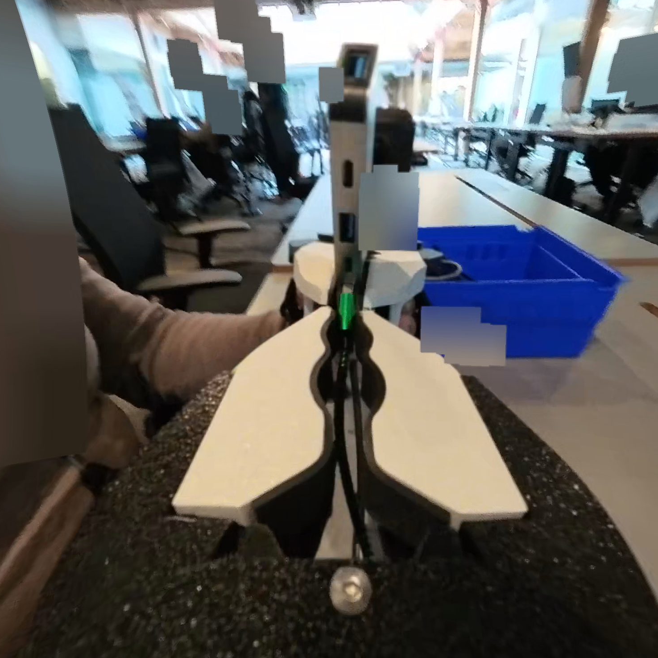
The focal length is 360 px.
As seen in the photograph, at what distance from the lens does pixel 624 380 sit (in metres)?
0.36

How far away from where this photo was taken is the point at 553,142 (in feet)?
10.36

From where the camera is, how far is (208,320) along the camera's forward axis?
14.78 inches

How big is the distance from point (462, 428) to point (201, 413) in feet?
0.20

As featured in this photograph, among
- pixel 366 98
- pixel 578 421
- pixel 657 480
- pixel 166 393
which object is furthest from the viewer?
pixel 166 393

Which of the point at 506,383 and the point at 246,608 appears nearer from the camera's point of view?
the point at 246,608

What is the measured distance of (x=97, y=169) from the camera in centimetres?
104.7

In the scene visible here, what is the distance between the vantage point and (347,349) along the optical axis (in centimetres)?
13.4

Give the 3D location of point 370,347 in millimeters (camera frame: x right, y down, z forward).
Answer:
(13, 6, 106)

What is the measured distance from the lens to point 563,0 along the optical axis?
4.75 m

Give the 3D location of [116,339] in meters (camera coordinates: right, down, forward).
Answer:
(-0.208, 0.011, 0.365)

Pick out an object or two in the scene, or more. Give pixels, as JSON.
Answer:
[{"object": "green-tipped cable", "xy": [345, 308]}]

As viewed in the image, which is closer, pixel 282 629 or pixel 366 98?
pixel 282 629

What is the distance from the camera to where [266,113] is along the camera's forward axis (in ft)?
9.77

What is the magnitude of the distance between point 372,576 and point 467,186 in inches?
57.72

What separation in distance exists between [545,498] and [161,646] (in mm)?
64

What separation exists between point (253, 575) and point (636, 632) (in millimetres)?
53

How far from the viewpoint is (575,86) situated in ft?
9.30
